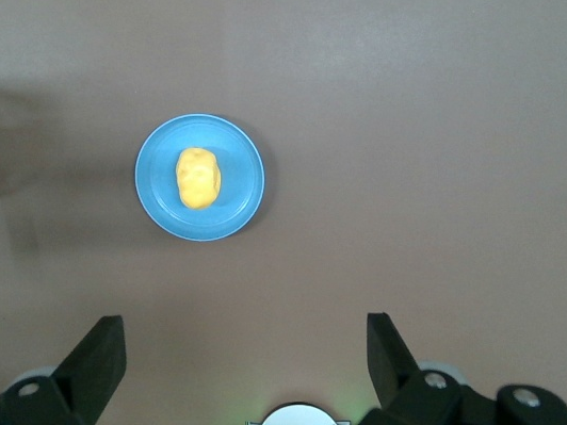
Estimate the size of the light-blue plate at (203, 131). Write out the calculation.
Real size ≈ 19.6 cm
Opposite edges: (135, 177), (263, 177)
Size in pixels = 263 - 135 = 128 px
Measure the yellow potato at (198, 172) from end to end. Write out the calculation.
Real size ≈ 8.9 cm
Opposite edges: (198, 148), (198, 209)
Size in pixels = 209 - 148 = 61 px
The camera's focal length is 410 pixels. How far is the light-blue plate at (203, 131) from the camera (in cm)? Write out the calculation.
Distance from the camera = focal length · real size / size in pixels = 410 · 19.6 / 128 = 62.8 cm
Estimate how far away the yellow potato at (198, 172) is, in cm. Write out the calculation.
Distance from the camera = focal length · real size / size in pixels = 410 · 8.9 / 61 = 59.8 cm
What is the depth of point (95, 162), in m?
0.650
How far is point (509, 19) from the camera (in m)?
0.597
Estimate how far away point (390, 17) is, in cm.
60.0
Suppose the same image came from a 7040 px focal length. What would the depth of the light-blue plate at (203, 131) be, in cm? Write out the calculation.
Distance from the camera = focal length · real size / size in pixels = 7040 · 19.6 / 128 = 1078.0 cm
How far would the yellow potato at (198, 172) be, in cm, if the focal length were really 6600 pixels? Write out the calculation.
Distance from the camera = focal length · real size / size in pixels = 6600 · 8.9 / 61 = 963.0 cm
